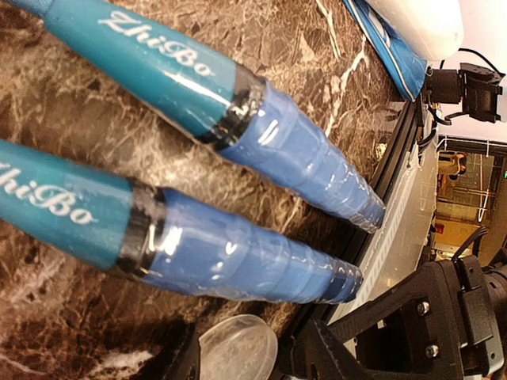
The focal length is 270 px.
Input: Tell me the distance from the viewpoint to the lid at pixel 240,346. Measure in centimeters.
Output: 11.8 cm.
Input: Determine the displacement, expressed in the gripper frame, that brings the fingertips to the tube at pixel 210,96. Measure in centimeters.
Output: Approximately 1.0 cm left, 8.3 cm up and 0.4 cm back.
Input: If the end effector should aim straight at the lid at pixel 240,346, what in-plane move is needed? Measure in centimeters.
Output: The move is 0.6 cm left and 3.1 cm down.
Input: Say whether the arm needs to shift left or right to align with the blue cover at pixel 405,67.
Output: My answer: right.
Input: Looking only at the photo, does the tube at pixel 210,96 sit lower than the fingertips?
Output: No.
